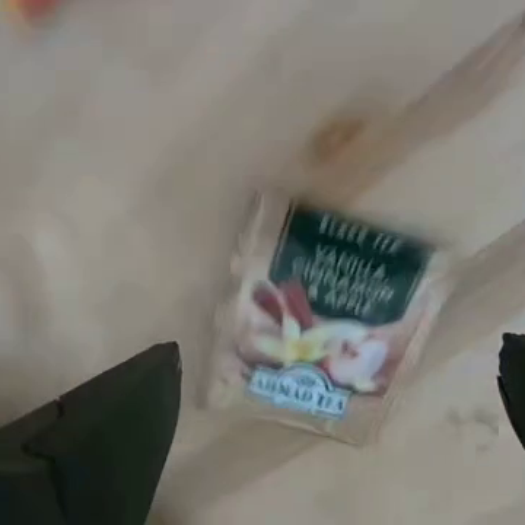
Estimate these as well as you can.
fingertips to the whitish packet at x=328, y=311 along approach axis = 4.5 cm
